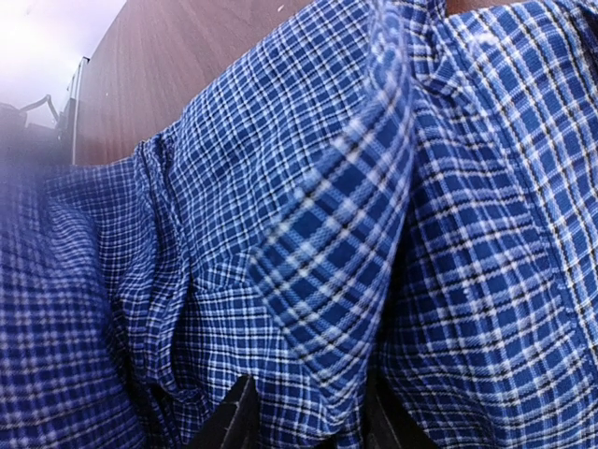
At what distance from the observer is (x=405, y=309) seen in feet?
0.257

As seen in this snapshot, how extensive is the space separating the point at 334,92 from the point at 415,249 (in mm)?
61

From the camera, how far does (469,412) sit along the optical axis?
6.7 cm

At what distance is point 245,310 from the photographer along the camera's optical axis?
0.357 ft

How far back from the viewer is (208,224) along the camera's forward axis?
0.131 m

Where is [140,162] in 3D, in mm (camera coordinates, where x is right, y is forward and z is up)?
(-94, 165, 35)

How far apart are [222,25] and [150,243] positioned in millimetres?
140

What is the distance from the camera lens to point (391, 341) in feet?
0.269

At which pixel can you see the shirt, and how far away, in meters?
(336, 253), 0.063 meters

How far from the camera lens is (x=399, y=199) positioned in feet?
0.216

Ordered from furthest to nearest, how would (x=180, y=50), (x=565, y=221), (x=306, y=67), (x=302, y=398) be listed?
(x=180, y=50) → (x=306, y=67) → (x=302, y=398) → (x=565, y=221)

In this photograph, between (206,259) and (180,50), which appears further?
(180,50)

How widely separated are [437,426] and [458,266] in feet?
0.161

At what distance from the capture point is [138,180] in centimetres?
16.6

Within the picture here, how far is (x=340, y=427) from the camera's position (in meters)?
0.076

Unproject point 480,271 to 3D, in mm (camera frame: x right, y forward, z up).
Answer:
(41, 65, -11)

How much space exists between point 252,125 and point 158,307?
9.1cm

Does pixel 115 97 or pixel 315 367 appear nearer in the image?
pixel 315 367
